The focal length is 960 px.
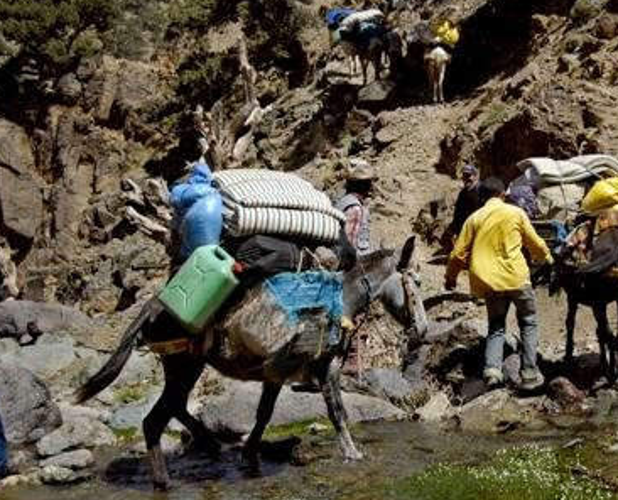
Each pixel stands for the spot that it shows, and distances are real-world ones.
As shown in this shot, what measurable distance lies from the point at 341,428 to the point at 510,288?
284 centimetres

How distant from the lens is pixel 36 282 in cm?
2749

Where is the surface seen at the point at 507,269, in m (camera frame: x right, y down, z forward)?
(2.19, 0.21, 10.52)

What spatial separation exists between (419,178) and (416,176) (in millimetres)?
103

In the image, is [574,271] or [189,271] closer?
[189,271]

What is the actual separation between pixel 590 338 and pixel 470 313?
2327mm

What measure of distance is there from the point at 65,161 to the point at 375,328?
63.1 feet

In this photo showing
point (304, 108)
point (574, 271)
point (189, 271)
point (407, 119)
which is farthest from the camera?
point (304, 108)

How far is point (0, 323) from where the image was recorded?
1926 cm

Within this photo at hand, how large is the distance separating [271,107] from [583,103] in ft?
40.1

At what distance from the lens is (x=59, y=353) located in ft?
55.3

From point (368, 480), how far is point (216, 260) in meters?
2.32

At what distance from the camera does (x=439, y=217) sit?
18503 mm

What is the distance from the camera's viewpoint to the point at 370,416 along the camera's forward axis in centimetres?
1086

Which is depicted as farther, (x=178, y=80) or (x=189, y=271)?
(x=178, y=80)

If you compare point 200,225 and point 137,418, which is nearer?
point 200,225

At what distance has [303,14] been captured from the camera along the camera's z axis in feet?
104

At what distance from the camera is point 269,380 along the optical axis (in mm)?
8624

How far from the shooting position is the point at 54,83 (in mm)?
32268

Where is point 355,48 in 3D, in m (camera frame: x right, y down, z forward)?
(1.25, -5.42, 25.85)

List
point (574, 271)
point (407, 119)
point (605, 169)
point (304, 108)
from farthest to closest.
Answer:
point (304, 108) → point (407, 119) → point (605, 169) → point (574, 271)

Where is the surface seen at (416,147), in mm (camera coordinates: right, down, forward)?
(2476, -2358, 22124)

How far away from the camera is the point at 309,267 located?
8.67m
